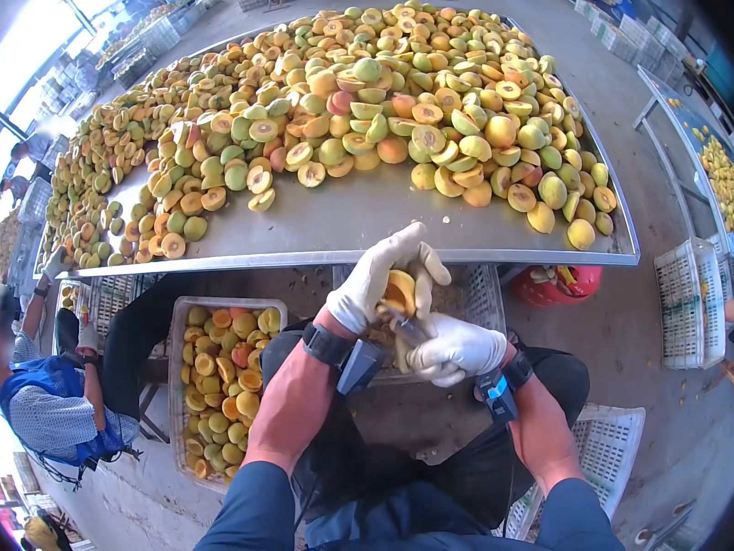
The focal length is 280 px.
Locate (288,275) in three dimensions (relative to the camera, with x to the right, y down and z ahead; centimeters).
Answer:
(-26.0, -0.1, 90.6)

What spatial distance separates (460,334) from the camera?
294 millimetres

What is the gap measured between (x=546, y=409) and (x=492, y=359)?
10.7 centimetres

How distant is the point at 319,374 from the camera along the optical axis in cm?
30.8

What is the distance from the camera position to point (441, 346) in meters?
0.292

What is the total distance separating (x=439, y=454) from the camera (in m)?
0.706

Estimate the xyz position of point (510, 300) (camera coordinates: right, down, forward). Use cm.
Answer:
(43.2, 7.1, 76.9)

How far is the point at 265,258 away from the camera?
46.0cm

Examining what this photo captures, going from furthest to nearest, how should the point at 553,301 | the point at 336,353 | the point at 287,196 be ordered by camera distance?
the point at 553,301
the point at 287,196
the point at 336,353

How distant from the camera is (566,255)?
15.52 inches

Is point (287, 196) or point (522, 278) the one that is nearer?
point (287, 196)

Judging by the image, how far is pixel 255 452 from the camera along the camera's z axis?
0.860 feet

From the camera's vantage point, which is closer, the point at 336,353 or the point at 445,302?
the point at 336,353

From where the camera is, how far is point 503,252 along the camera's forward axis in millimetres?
404

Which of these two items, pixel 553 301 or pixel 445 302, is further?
pixel 445 302

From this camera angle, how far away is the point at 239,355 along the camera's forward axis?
59.6 cm

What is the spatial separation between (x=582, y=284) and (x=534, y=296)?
167mm

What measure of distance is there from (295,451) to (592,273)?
0.714m

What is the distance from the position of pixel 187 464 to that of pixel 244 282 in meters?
0.644

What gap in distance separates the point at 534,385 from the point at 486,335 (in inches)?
3.94

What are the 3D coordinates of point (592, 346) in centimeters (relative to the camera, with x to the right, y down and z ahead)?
(80.0, 24.0, 73.5)

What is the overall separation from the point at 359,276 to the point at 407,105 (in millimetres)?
376

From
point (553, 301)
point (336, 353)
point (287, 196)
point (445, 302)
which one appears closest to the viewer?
point (336, 353)
